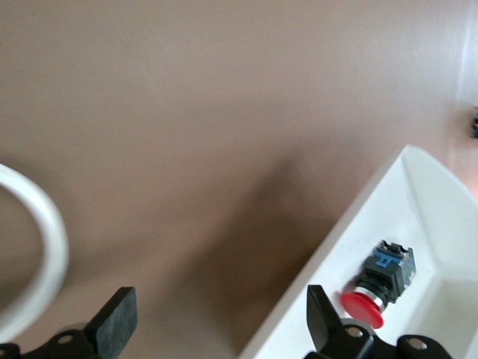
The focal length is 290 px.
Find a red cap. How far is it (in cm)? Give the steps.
Location: (361, 307)
Edges: (340, 297), (382, 318)
Apparent size = √((382 - 340)² + (318 - 297)²) = 47 px
Actual size ≈ 4.3 cm
Distance = focal length × actual size / apparent size = 290 × 4.3 / 47 = 26.5 cm
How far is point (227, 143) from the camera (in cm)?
33.4
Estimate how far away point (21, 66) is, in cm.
21.6
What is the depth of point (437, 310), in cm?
38.3
